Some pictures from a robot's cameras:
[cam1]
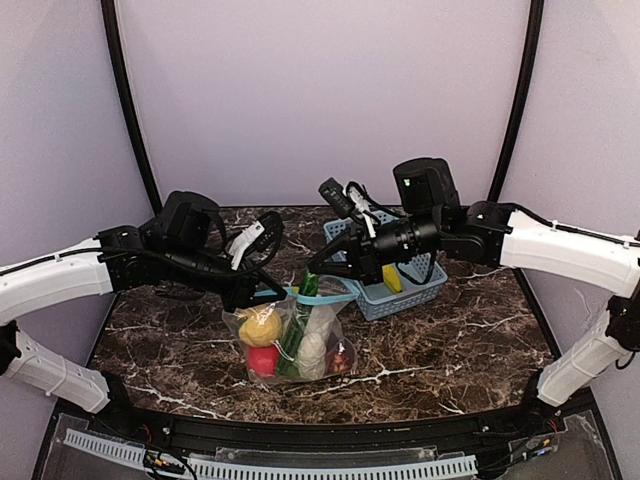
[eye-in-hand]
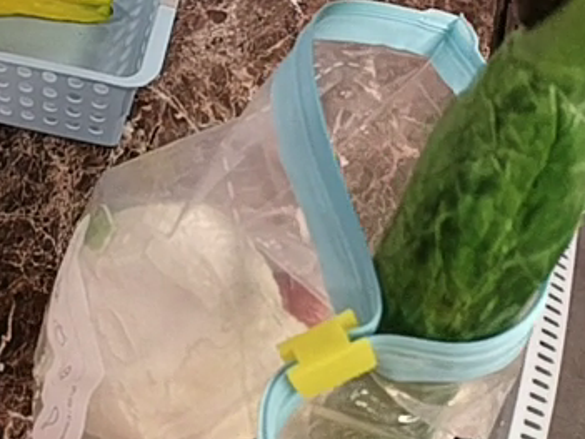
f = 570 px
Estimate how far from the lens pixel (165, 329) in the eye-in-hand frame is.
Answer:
The distance between the lens and pixel (165, 329) in the eye-in-hand frame is 148mm.
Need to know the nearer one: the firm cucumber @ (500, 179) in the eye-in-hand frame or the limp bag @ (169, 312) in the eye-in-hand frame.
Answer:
In the depth comparison of the firm cucumber @ (500, 179) in the eye-in-hand frame and the limp bag @ (169, 312) in the eye-in-hand frame, the closer one is the firm cucumber.
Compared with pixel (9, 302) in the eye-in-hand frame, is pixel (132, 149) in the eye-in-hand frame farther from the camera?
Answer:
yes
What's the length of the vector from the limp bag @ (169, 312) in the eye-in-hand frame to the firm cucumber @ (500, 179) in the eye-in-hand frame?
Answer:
The limp bag @ (169, 312) in the eye-in-hand frame and the firm cucumber @ (500, 179) in the eye-in-hand frame sit about 102mm from each other.
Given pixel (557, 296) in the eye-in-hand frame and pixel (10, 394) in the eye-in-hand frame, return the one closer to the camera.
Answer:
Of pixel (557, 296) in the eye-in-hand frame and pixel (10, 394) in the eye-in-hand frame, the one in front from the camera's view is pixel (10, 394) in the eye-in-hand frame.
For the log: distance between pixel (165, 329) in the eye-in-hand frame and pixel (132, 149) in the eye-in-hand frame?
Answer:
The distance of pixel (165, 329) in the eye-in-hand frame from pixel (132, 149) in the eye-in-hand frame is about 236mm.
